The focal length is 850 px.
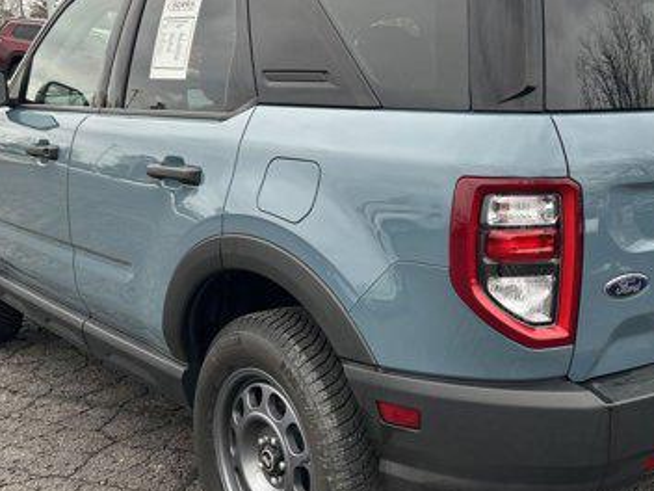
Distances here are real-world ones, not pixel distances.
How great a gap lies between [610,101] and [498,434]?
2.69ft

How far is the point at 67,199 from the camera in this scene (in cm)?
331

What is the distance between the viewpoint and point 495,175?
1.79 metres

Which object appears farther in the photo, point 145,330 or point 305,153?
point 145,330

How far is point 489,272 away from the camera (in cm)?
184

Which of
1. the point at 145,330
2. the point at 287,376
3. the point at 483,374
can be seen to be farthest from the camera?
the point at 145,330

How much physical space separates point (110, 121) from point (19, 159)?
0.81m

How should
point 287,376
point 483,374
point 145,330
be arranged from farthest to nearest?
1. point 145,330
2. point 287,376
3. point 483,374

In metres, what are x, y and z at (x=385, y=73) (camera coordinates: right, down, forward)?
(0.15, -0.43, 2.11)

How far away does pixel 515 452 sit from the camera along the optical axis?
6.14 ft

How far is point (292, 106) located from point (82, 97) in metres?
1.36

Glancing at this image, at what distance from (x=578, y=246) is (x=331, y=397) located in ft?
2.43

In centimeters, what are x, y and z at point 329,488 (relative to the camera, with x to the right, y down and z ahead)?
(1, 61, 215)

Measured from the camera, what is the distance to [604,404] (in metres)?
1.84

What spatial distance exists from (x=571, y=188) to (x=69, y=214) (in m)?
2.12

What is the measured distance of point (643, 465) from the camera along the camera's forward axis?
197 centimetres

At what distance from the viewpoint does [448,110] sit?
194cm

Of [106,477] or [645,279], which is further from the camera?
[106,477]

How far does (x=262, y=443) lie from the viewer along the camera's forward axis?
2.54m

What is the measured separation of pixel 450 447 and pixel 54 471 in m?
1.92

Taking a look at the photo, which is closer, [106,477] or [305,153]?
[305,153]

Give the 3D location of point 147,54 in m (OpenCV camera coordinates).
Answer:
(-0.62, -0.67, 3.04)

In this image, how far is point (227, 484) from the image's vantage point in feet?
8.59
